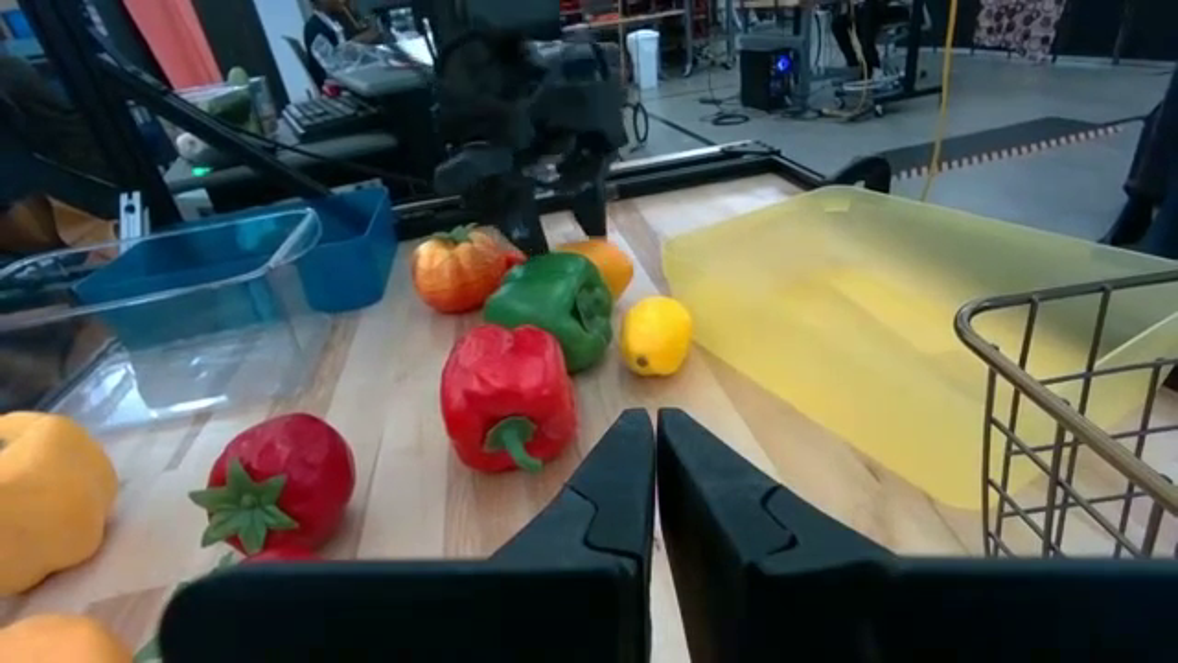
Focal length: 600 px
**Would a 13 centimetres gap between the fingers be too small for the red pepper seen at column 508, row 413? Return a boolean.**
False

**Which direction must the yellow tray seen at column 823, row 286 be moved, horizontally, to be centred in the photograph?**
Left

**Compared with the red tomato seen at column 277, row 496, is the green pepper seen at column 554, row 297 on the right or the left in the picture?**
Right

